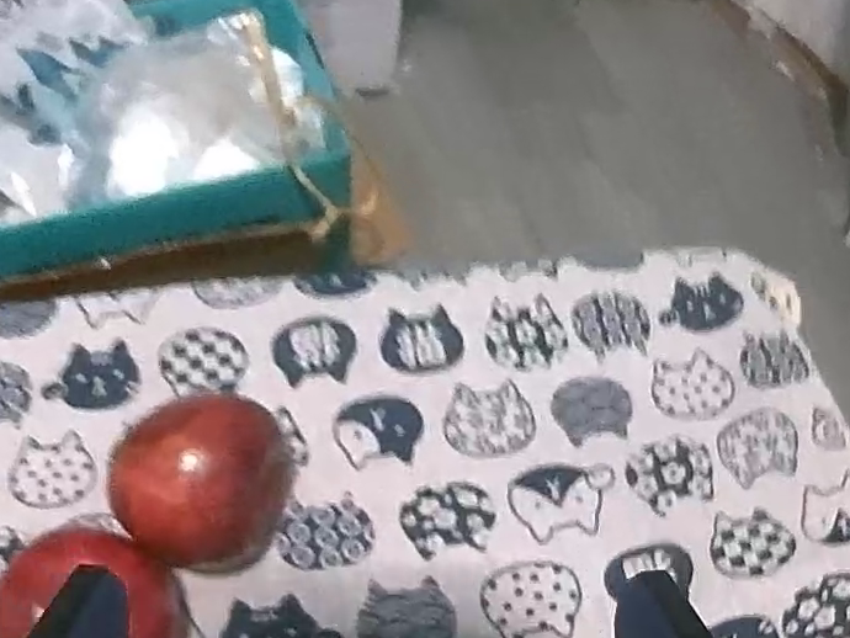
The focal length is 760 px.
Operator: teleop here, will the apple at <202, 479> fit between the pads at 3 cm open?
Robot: No.
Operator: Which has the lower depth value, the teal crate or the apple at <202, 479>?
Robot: The apple.
